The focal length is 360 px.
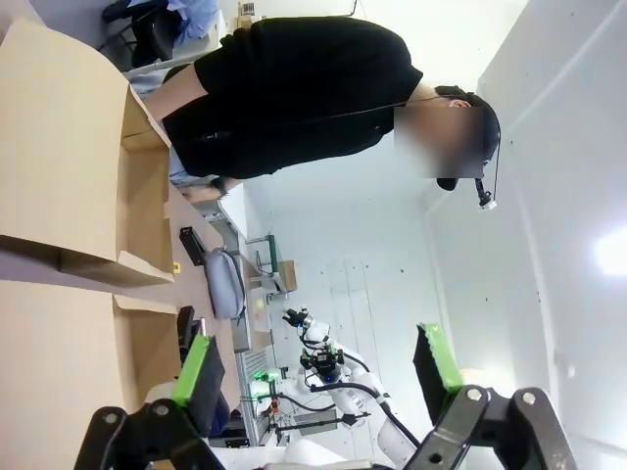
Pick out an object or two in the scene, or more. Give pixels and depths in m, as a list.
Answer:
- box (69, 362): 0.242 m

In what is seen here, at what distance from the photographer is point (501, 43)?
7.060 ft

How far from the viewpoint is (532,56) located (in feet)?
6.14

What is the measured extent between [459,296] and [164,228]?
10.616 ft

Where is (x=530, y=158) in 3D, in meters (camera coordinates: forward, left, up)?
(2.123, -1.518, 0.574)

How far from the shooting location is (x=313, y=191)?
12.079ft

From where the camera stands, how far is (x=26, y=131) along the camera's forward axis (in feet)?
0.72

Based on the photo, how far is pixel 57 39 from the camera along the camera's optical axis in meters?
0.25

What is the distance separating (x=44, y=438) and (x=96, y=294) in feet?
0.49

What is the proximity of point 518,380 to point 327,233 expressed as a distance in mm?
2429

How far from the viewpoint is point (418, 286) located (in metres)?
3.67

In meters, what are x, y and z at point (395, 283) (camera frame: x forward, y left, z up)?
(3.686, -0.869, -0.458)

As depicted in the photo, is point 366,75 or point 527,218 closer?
point 366,75

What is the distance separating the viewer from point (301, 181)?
11.453ft

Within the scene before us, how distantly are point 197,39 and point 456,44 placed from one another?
1.81 metres

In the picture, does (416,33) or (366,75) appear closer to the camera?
(366,75)

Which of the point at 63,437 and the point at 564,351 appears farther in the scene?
the point at 564,351

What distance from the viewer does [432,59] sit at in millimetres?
2366
